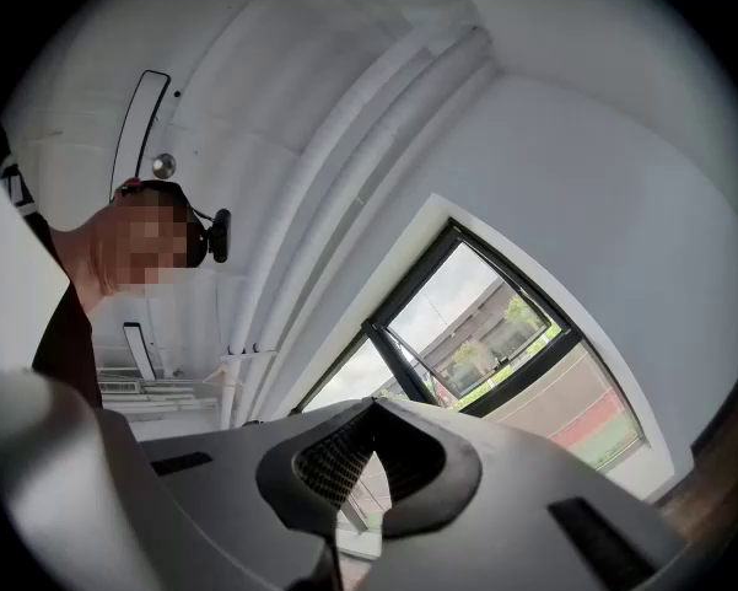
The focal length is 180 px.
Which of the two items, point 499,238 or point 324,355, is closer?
point 499,238

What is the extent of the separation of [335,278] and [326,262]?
0.143 meters

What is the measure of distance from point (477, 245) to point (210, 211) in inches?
87.91

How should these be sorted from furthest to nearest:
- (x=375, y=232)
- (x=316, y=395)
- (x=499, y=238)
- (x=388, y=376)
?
(x=316, y=395) > (x=388, y=376) > (x=375, y=232) > (x=499, y=238)

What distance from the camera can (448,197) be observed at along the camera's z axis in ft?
2.489

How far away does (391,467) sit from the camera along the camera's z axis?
0.078 metres

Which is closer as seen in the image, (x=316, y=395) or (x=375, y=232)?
(x=375, y=232)

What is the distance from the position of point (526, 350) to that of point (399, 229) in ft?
3.526

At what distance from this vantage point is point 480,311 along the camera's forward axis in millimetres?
1085

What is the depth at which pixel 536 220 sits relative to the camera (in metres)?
0.515

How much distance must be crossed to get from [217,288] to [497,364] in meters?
2.749

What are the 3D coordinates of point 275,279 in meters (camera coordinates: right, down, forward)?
(-0.590, -0.105, 1.105)

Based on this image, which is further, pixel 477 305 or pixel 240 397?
pixel 240 397

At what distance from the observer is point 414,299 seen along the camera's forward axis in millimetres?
1253

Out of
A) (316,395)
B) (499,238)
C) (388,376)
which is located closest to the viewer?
(499,238)

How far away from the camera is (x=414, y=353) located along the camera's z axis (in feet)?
4.200

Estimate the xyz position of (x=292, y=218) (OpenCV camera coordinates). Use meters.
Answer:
(-0.348, -0.357, 0.789)

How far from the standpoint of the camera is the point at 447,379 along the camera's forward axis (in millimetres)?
1209

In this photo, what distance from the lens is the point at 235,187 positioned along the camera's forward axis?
4.593ft

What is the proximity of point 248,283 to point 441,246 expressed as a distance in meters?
1.111

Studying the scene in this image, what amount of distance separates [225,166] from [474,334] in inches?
95.84

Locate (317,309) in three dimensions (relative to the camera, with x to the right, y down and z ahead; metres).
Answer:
(-0.373, 0.096, 1.309)

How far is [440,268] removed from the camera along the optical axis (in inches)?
45.66
